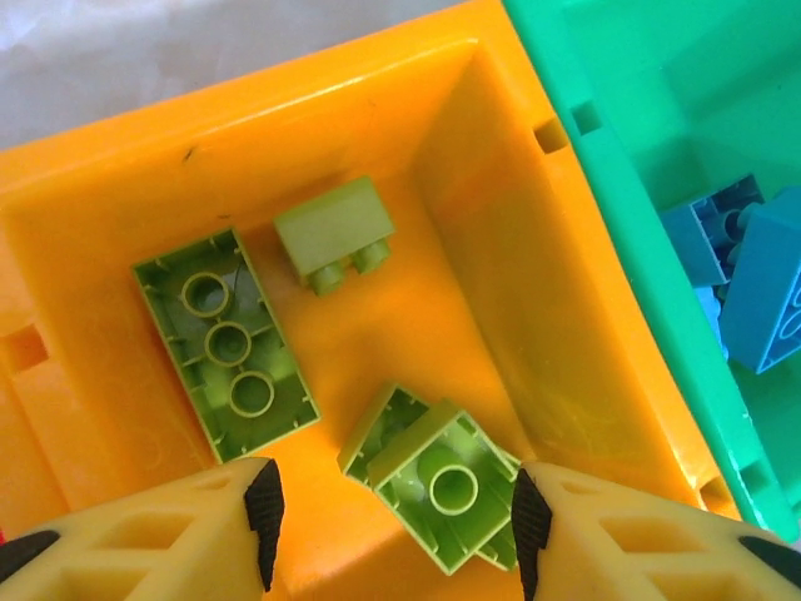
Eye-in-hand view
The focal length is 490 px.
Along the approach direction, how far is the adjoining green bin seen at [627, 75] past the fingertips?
Roughly 14.8 centimeters ahead of the tips.
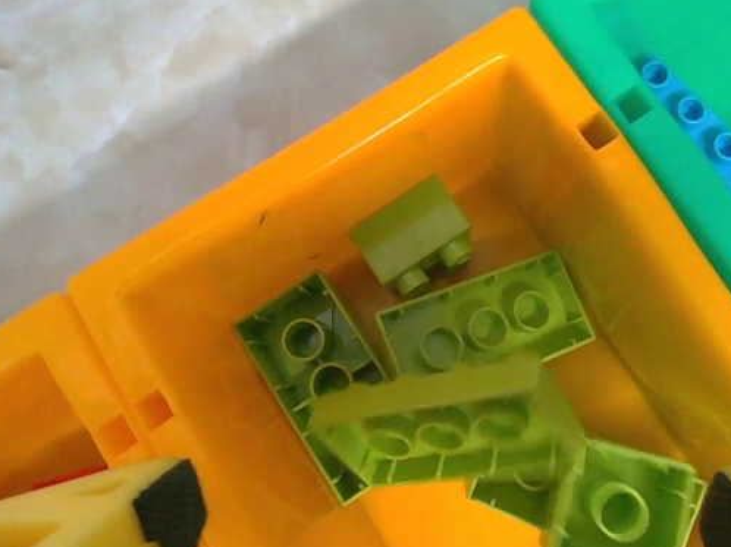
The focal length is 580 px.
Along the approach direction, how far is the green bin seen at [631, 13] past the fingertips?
Roughly 9.3 centimeters ahead of the tips.
